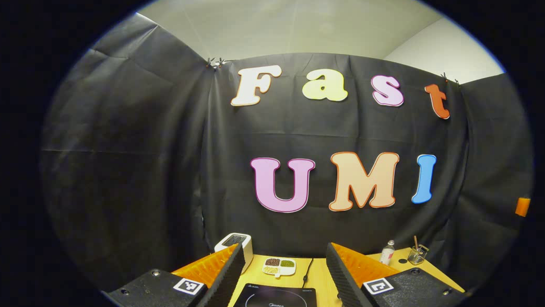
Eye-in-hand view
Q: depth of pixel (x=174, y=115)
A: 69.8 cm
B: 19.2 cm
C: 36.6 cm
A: A
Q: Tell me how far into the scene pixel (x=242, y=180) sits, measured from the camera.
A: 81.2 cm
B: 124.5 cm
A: A
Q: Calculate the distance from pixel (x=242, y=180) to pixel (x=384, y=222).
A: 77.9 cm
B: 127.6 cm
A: A
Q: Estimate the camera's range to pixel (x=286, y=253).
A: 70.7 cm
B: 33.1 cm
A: A
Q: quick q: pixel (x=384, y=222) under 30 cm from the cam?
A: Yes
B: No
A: B
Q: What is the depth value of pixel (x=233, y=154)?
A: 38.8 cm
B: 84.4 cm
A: B
